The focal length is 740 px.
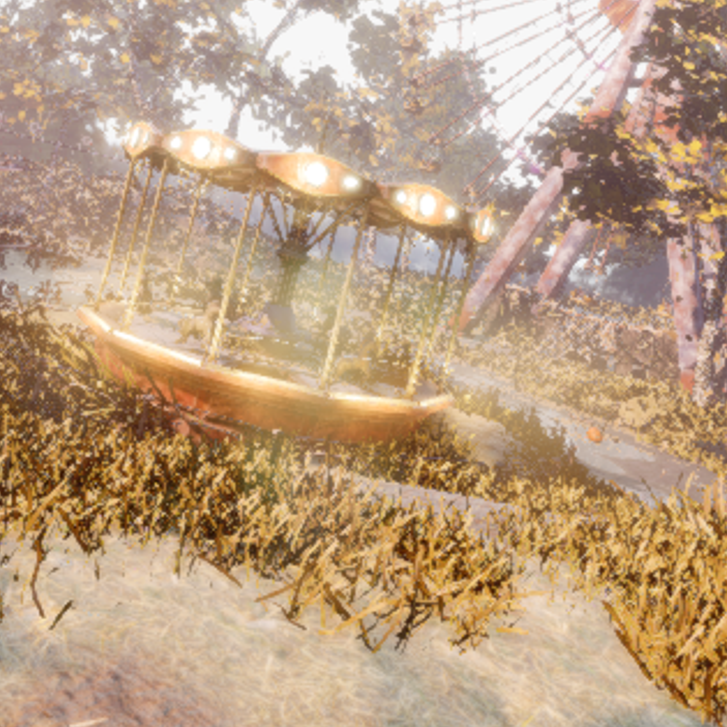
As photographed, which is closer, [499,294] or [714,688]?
[714,688]

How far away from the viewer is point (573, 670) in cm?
583

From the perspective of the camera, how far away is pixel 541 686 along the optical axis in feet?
17.9

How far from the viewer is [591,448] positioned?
960 inches

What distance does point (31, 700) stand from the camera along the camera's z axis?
3.90 meters

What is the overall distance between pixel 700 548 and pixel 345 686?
622cm

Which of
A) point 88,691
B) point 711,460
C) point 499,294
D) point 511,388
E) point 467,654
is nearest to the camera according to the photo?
point 88,691

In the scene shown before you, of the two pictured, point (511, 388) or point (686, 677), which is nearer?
point (686, 677)

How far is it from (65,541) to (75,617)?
99 cm

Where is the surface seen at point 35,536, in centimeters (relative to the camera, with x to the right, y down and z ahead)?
(-237, 119, 547)

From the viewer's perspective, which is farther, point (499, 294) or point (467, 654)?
point (499, 294)

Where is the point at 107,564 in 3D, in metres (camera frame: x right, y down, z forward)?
(-1.81, 1.34, 5.37)

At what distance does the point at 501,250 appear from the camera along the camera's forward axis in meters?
47.8

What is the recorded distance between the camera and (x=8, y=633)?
4.32 m

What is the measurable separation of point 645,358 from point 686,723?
137 ft

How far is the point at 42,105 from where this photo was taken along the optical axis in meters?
59.1

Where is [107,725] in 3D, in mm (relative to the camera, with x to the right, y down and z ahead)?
(-1265, 1712, 3892)

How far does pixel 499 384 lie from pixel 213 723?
3057cm

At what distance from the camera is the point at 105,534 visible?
5.75m

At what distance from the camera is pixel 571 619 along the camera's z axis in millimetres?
6702

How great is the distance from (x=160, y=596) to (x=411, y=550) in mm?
2469

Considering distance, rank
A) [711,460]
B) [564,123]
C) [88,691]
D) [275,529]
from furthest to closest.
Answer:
[564,123], [711,460], [275,529], [88,691]

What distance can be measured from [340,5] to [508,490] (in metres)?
60.1
